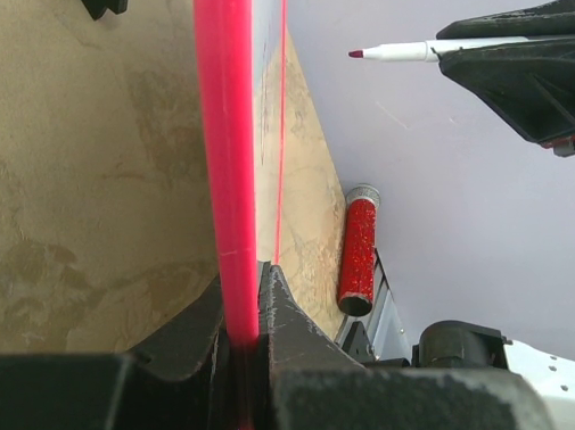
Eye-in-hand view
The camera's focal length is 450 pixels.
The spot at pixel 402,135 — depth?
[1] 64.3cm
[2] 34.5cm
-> [1] 64.3cm
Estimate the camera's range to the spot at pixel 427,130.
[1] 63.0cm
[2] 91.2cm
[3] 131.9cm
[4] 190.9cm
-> [1] 63.0cm
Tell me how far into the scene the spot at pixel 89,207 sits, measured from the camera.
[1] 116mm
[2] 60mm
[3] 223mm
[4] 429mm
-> [3] 223mm
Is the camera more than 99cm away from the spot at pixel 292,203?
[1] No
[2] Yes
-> [1] No
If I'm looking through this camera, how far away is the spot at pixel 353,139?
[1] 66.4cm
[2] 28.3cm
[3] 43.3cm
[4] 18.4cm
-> [1] 66.4cm
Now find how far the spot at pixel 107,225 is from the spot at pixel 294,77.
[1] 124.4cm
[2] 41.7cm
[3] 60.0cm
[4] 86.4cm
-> [2] 41.7cm
